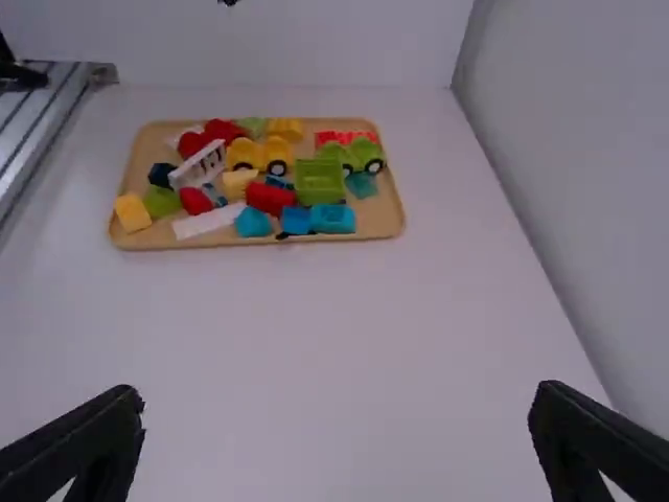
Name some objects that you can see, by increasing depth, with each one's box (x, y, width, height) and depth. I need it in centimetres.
- yellow toy block: [114, 193, 38, 40]; 50.2 cm
- blue toy block: [234, 206, 39, 32]; 50.5 cm
- blue toy block: [280, 206, 30, 29]; 50.6 cm
- green toy block: [143, 185, 39, 35]; 51.9 cm
- red toy block: [179, 187, 35, 28]; 52.1 cm
- blue toy block: [310, 204, 46, 30]; 52.2 cm
- red toy block: [246, 182, 51, 36]; 52.5 cm
- blue toy block: [147, 162, 30, 28]; 53.3 cm
- blue toy block: [202, 183, 26, 24]; 53.8 cm
- yellow toy block: [222, 169, 37, 32]; 54.2 cm
- blue toy block: [264, 175, 31, 16]; 55.1 cm
- green toy block: [295, 158, 51, 48]; 55.8 cm
- wooden tray: [109, 118, 296, 132]; 56.1 cm
- blue toy block: [345, 173, 33, 27]; 58.7 cm
- yellow toy car: [226, 136, 68, 41]; 58.9 cm
- green toy block: [316, 141, 47, 36]; 59.0 cm
- red toy block: [177, 118, 72, 42]; 59.2 cm
- red toy block: [315, 130, 63, 20]; 64.1 cm
- green toy block: [234, 117, 34, 23]; 64.6 cm
- yellow toy block: [266, 117, 38, 25]; 64.7 cm

